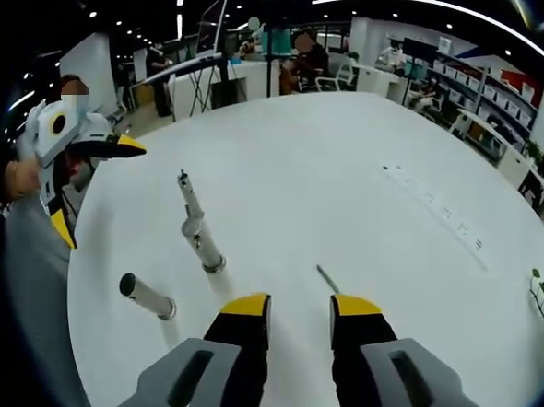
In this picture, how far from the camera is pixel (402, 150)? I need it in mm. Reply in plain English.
Along the camera's viewing axis, pixel (402, 150) is 355 mm out.
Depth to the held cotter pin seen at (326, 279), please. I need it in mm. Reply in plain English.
The estimated depth of the held cotter pin seen at (326, 279) from the camera is 173 mm.
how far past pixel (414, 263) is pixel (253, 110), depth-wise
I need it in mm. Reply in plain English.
The camera's distance to pixel (253, 110) is greater than its distance to pixel (414, 263) by 330 mm.
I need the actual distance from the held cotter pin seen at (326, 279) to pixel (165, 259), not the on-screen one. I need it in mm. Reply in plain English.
The estimated distance from pixel (165, 259) to the held cotter pin seen at (326, 279) is 177 mm.
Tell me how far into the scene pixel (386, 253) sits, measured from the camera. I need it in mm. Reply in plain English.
Pixel (386, 253) lies at roughly 187 mm from the camera.
